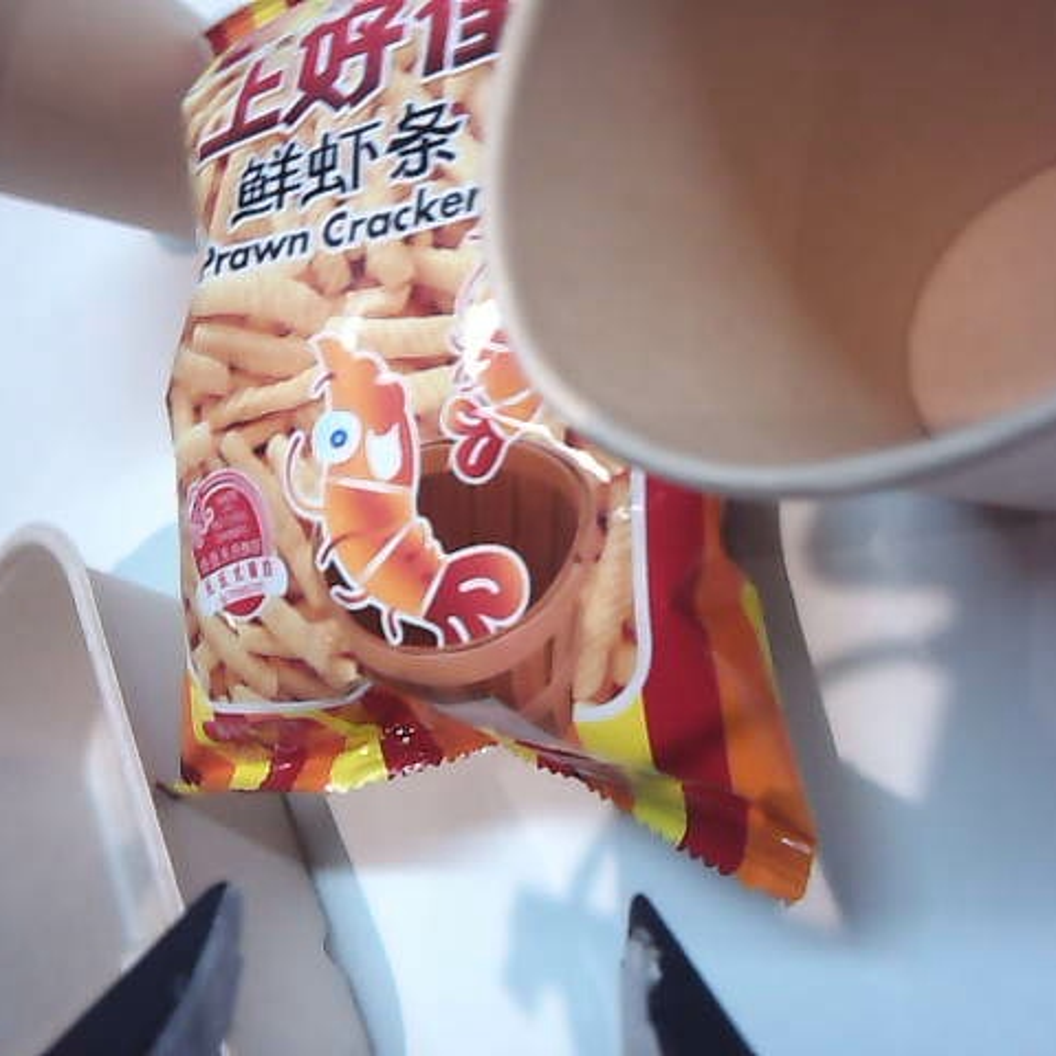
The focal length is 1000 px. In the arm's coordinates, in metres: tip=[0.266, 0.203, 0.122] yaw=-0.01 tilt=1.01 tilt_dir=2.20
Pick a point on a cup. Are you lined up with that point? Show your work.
Cup: pixel (823, 247)
Going straight down, the gripper lands at: (799, 855)
Error right in the image: about 0.015 m
Error up in the image: about 0.084 m
Image right, in the arm's axes = (cos(yaw), sin(yaw)) = (cos(-0.01), sin(-0.01)) = (1.000, -0.010)
Image up, in the arm's axes = (-sin(yaw), cos(yaw)) = (0.010, 1.000)
Move = error right * image right + error up * image up = 0.015 * (1.000, -0.010) + 0.084 * (0.010, 1.000) = (0.016, 0.084) m
Target = tip + move = (0.266, 0.203) + (0.016, 0.084) = (0.282, 0.287) m
Length of the move = sqrt(0.016^2 + 0.084^2) = 0.086 m
Lined up (within 0.02 m)? 0.086 >= 0.02, so no
